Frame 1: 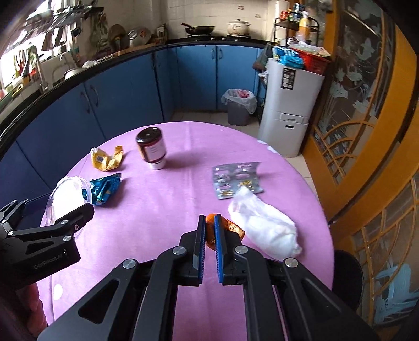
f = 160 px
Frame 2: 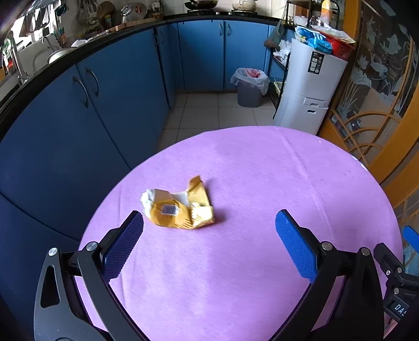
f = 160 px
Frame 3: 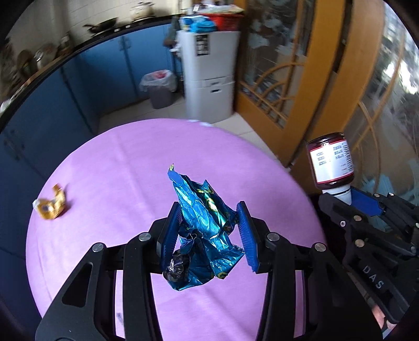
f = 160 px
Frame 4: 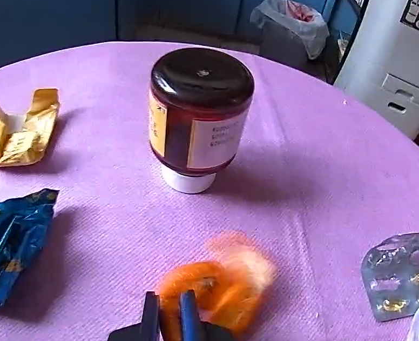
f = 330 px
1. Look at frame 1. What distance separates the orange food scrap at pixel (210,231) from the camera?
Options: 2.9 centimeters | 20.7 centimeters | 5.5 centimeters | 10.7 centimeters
10.7 centimeters
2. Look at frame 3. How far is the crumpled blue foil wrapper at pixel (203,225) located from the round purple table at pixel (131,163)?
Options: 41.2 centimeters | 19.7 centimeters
19.7 centimeters
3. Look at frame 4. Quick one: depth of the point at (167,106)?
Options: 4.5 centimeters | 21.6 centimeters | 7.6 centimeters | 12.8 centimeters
12.8 centimeters
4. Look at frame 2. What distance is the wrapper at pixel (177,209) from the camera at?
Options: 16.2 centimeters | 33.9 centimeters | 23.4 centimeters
16.2 centimeters
